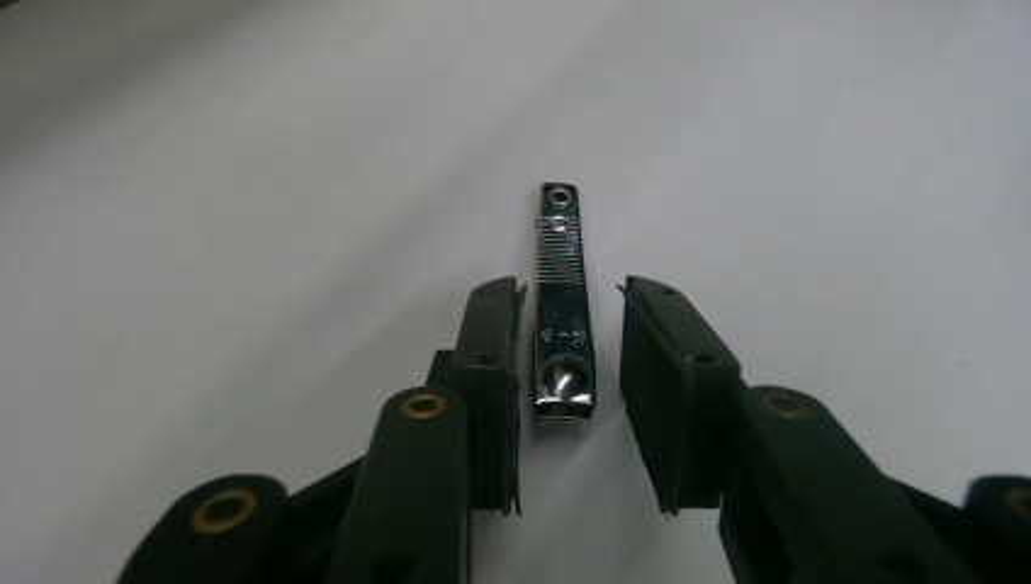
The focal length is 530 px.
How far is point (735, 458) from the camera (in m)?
0.070
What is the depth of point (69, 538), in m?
0.094
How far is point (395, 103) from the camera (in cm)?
13.9
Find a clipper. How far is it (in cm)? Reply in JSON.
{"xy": [562, 346], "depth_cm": 10.4}
